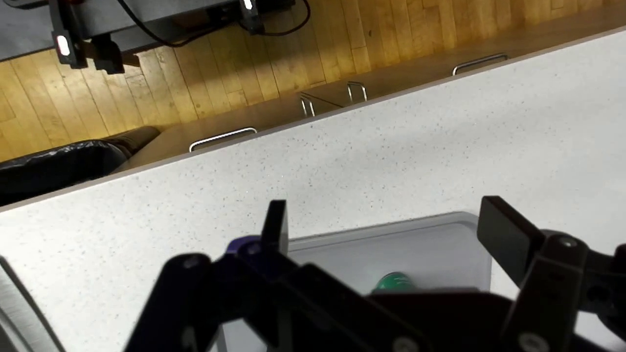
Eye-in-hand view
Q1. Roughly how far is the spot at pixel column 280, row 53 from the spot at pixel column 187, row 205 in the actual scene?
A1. 92.2cm.

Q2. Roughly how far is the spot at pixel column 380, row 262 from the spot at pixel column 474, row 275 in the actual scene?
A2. 15.7cm.

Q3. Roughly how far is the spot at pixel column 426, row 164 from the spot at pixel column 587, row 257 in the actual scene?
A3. 37.9cm.

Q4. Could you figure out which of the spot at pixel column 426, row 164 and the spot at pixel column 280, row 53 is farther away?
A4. The spot at pixel column 280, row 53.

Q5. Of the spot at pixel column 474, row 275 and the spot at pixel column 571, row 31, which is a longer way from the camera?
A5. The spot at pixel column 571, row 31.

